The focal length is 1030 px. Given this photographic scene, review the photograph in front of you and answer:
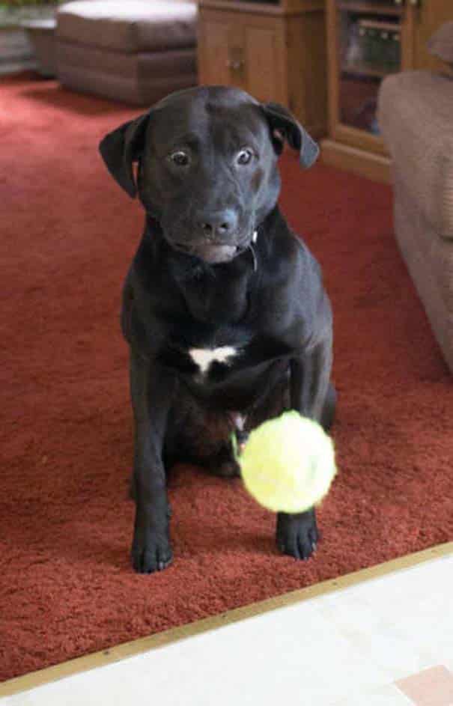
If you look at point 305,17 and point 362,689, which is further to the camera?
point 305,17

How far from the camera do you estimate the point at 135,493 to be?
5.65 ft

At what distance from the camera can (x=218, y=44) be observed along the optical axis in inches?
184

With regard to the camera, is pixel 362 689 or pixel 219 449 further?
pixel 219 449

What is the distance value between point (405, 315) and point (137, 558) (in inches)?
46.1

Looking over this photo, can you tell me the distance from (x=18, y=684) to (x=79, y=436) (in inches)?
29.9

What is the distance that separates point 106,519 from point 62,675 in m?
0.43

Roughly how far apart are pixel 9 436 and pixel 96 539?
0.44m

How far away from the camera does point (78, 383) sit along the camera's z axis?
2.25 meters

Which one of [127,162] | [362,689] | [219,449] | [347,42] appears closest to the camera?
[362,689]

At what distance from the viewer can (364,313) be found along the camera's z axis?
8.37 feet

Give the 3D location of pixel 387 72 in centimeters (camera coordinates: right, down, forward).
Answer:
(58, -102, 373)

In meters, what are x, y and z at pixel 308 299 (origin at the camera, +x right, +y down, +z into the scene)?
(0.13, -0.08, 1.59)

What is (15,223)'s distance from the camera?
11.6ft

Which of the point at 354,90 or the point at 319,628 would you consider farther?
the point at 354,90

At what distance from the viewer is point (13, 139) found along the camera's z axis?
15.7 feet

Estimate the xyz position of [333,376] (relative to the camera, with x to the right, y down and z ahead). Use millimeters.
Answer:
(230, 51, 2205)

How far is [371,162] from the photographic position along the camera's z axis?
12.5 feet

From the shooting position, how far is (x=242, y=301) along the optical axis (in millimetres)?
1538

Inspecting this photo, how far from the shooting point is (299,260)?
1591mm

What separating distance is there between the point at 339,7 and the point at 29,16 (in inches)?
150

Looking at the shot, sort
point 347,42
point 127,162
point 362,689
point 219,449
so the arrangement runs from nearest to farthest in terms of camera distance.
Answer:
point 362,689 < point 127,162 < point 219,449 < point 347,42

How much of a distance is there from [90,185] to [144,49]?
161cm
